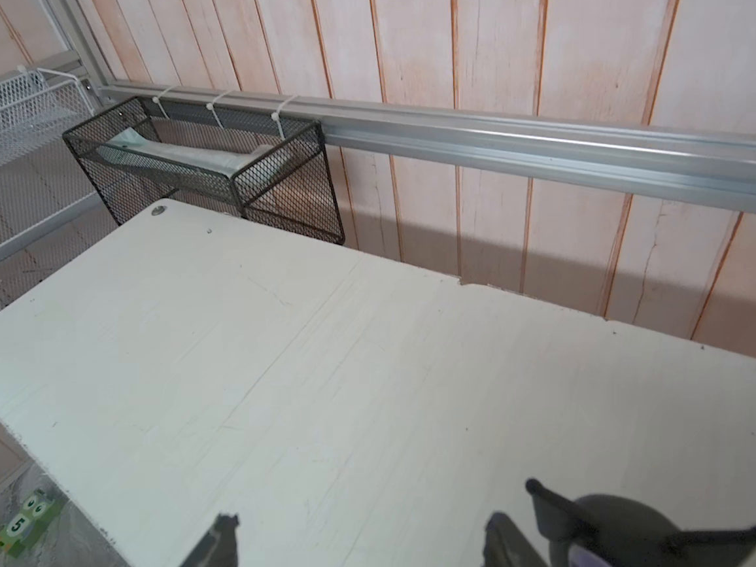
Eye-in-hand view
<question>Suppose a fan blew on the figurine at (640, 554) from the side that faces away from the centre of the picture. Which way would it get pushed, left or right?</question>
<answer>left</answer>
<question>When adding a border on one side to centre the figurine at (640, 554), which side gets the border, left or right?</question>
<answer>right</answer>
